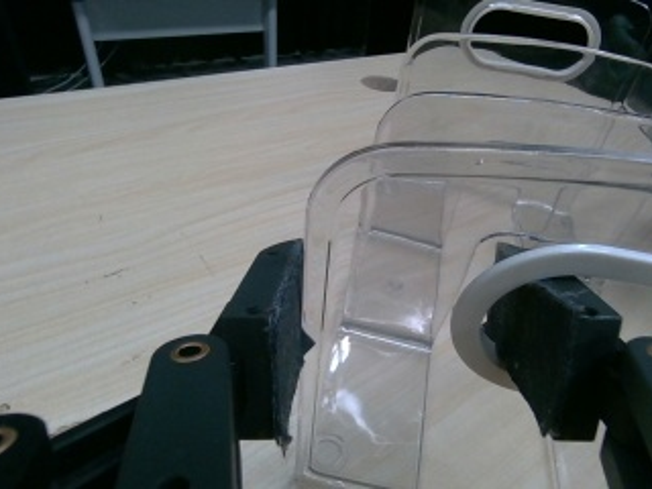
Q: What's the z-distance of the spot at (644, 373) from the camera? Answer in a sentence.
A: It's roughly 57 millimeters from the lens.
Q: How far back from the lens is the spot at (573, 316)? Tell me briefly.
A: Around 66 millimeters.
Q: Say the depth of the spot at (84, 33). Answer in a sentence.
A: I'd say 1683 millimeters.
Q: Is the spot at (585, 324) set back farther from the camera than the spot at (225, 76)? (Y/N)
A: N
